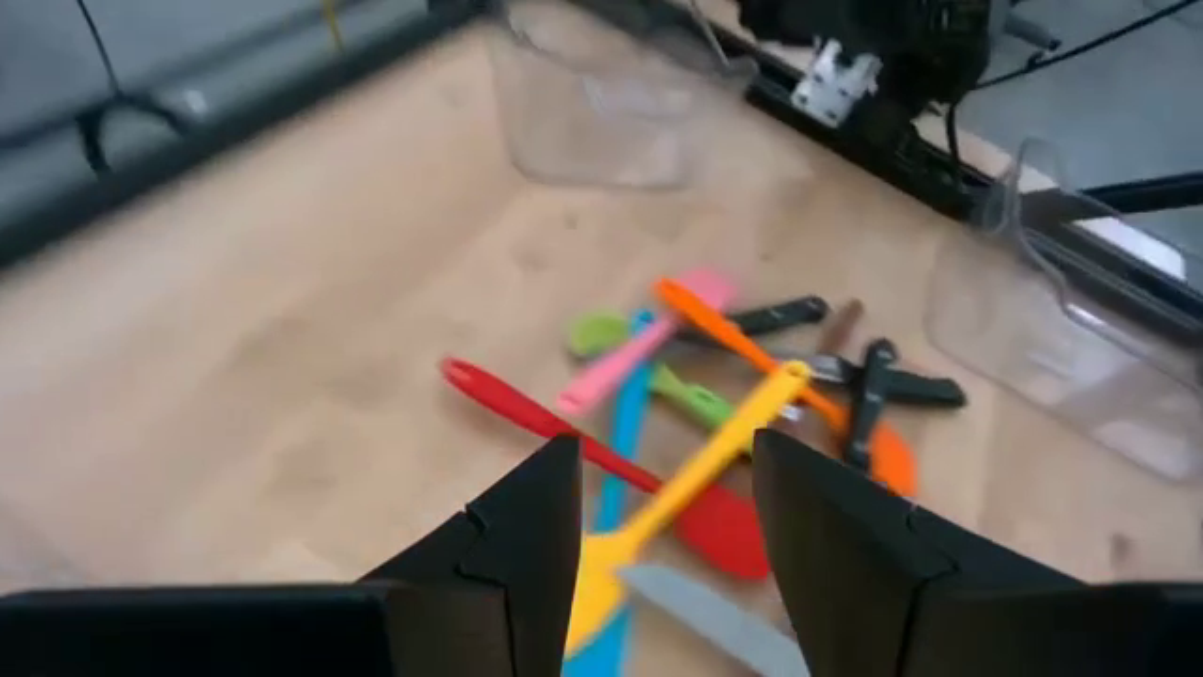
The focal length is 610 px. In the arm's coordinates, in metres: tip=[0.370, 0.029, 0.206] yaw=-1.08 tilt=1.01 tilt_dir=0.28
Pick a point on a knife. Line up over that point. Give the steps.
Knife: pixel (741, 632)
Going straight down, the gripper lands at: (485, 651)
Error right in the image ≈ 0.124 m
Error up in the image ≈ 0.011 m
Image right, in the arm's axes = (cos(yaw), sin(yaw)) = (cos(-1.08), sin(-1.08)) = (0.471, -0.882)
Image up, in the arm's axes = (-sin(yaw), cos(yaw)) = (0.882, 0.471)
Move = error right * image right + error up * image up = 0.124 * (0.471, -0.882) + 0.011 * (0.882, 0.471) = (0.068, -0.104) m
Target = tip + move = (0.370, 0.029) + (0.068, -0.104) = (0.438, -0.075) m
Length of the move = sqrt(0.068^2 + (-0.104)^2) = 0.124 m
Lined up before the move (within 0.02 m)? 0.124 >= 0.02, so no
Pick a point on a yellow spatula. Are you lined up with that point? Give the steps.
Yellow spatula: pixel (611, 548)
Going straight down, the gripper lands at: (485, 651)
Error right in the image ≈ 0.054 m
Error up in the image ≈ 0.045 m
Image right, in the arm's axes = (cos(yaw), sin(yaw)) = (cos(-1.08), sin(-1.08)) = (0.471, -0.882)
Image up, in the arm's axes = (-sin(yaw), cos(yaw)) = (0.882, 0.471)
Move = error right * image right + error up * image up = 0.054 * (0.471, -0.882) + 0.045 * (0.882, 0.471) = (0.065, -0.026) m
Target = tip + move = (0.370, 0.029) + (0.065, -0.026) = (0.435, 0.003) m
Length of the move = sqrt(0.065^2 + (-0.026)^2) = 0.070 m
Lined up (within 0.02 m)? 0.070 >= 0.02, so no
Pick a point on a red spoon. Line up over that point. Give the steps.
Red spoon: pixel (717, 525)
Going straight down, the gripper lands at: (485, 651)
Error right in the image ≈ 0.111 m
Error up in the image ≈ 0.061 m
Image right, in the arm's axes = (cos(yaw), sin(yaw)) = (cos(-1.08), sin(-1.08)) = (0.471, -0.882)
Image up, in the arm's axes = (-sin(yaw), cos(yaw)) = (0.882, 0.471)
Move = error right * image right + error up * image up = 0.111 * (0.471, -0.882) + 0.061 * (0.882, 0.471) = (0.106, -0.069) m
Target = tip + move = (0.370, 0.029) + (0.106, -0.069) = (0.476, -0.040) m
Length of the move = sqrt(0.106^2 + (-0.069)^2) = 0.126 m
Lined up before the move (within 0.02 m)? 0.126 >= 0.02, so no
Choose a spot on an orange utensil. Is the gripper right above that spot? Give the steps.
Orange utensil: pixel (891, 461)
Going straight down, the gripper lands at: (485, 651)
Error right in the image ≈ 0.241 m
Error up in the image ≈ 0.116 m
Image right, in the arm's axes = (cos(yaw), sin(yaw)) = (cos(-1.08), sin(-1.08)) = (0.471, -0.882)
Image up, in the arm's axes = (-sin(yaw), cos(yaw)) = (0.882, 0.471)
Move = error right * image right + error up * image up = 0.241 * (0.471, -0.882) + 0.116 * (0.882, 0.471) = (0.216, -0.158) m
Target = tip + move = (0.370, 0.029) + (0.216, -0.158) = (0.586, -0.129) m
Length of the move = sqrt(0.216^2 + (-0.158)^2) = 0.268 m
Lined up (within 0.02 m)? 0.268 >= 0.02, so no
